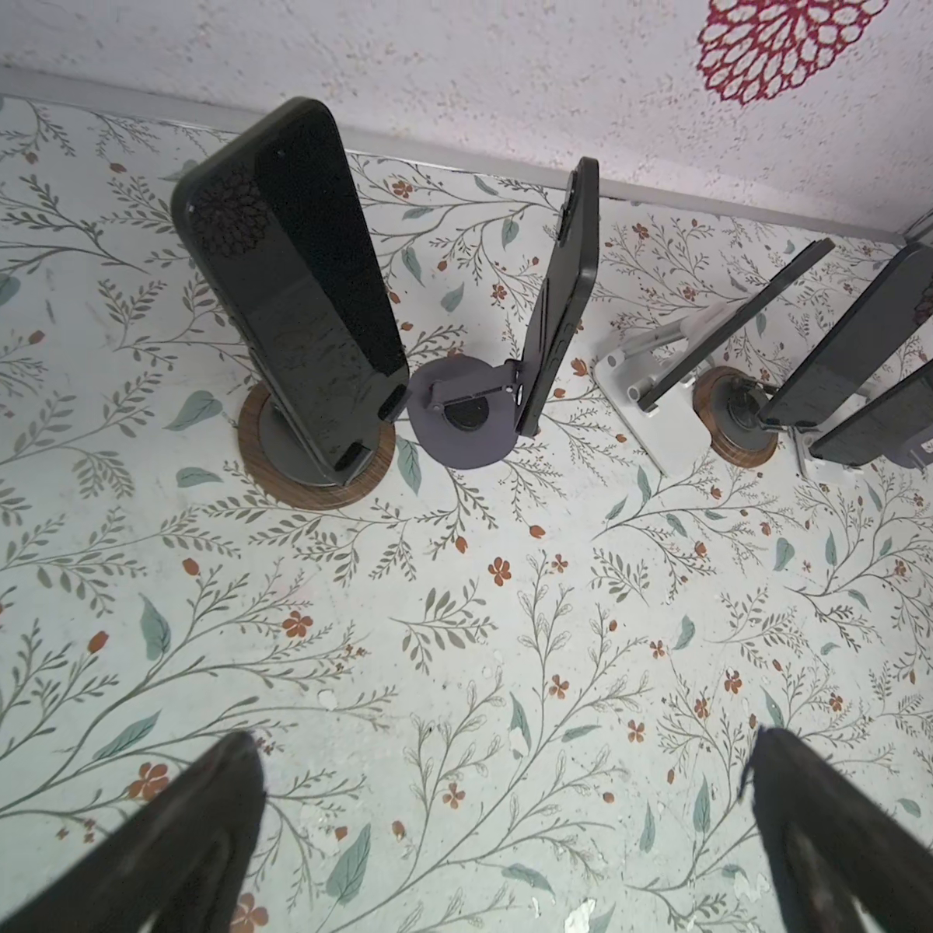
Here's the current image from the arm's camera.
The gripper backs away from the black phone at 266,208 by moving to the right.
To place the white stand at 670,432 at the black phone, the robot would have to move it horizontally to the left in the image.
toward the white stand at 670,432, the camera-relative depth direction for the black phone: farther
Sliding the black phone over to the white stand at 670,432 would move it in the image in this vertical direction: down.
